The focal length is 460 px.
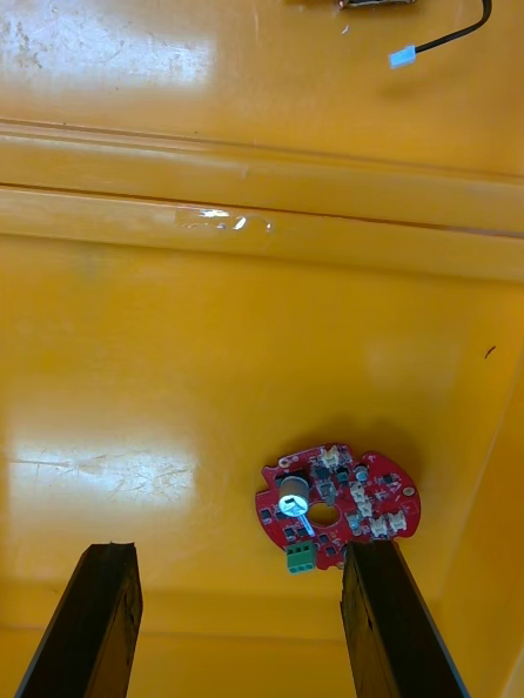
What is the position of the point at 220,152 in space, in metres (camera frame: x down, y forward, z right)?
(-0.084, 0.194, -0.018)

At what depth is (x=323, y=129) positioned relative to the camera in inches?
7.78

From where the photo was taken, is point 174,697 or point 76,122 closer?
point 76,122

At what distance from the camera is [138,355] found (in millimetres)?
232

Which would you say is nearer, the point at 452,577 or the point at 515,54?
the point at 515,54

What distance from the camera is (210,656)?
0.306 metres

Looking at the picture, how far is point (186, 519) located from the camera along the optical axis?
274 millimetres

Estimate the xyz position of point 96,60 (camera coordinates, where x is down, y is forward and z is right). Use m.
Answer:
(-0.118, 0.183, -0.068)

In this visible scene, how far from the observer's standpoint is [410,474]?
270mm

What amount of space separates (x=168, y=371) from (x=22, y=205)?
0.114 meters

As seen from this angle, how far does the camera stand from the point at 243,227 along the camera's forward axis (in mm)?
149

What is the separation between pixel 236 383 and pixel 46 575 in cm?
18.0

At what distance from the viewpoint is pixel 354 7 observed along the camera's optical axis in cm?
18.1

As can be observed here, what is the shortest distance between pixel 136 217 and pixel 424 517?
0.792 feet

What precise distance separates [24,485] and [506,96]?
0.311 meters

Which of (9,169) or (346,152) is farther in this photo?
(346,152)

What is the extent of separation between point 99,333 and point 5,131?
3.81 inches

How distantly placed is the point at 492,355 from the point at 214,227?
17.1 cm

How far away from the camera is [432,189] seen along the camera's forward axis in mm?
148

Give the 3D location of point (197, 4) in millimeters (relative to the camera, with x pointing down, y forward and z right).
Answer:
(-137, 177, -25)

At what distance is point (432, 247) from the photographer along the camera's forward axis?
155 millimetres

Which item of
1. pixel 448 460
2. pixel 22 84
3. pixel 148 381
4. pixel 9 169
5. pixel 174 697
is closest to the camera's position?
pixel 9 169

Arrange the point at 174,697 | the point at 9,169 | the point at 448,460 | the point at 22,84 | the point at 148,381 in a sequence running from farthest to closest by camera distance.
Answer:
the point at 174,697 > the point at 448,460 > the point at 148,381 > the point at 22,84 > the point at 9,169
